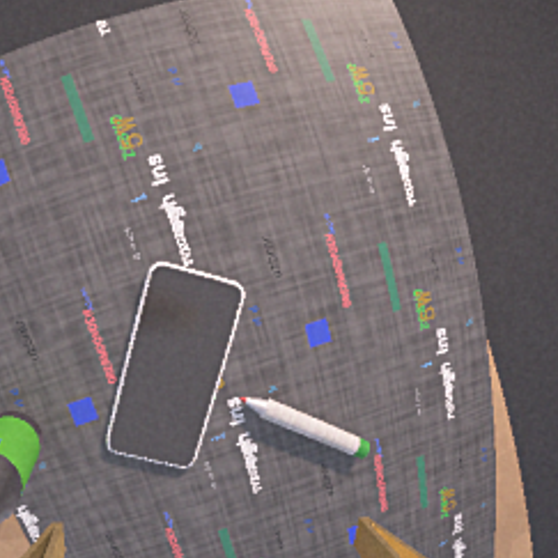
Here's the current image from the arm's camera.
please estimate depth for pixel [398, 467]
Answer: Its depth is about 0.421m.
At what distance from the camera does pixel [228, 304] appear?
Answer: Maybe 0.362m.
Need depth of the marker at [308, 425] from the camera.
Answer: Depth: 0.377m.
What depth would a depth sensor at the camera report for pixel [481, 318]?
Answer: 0.437m, roughly.
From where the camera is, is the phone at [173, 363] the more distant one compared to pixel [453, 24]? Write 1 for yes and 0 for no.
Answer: 0
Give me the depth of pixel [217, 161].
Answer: 0.365m or so.
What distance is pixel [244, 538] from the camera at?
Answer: It's 0.383m away.
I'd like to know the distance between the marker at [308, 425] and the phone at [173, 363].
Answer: Best guess: 0.115m.
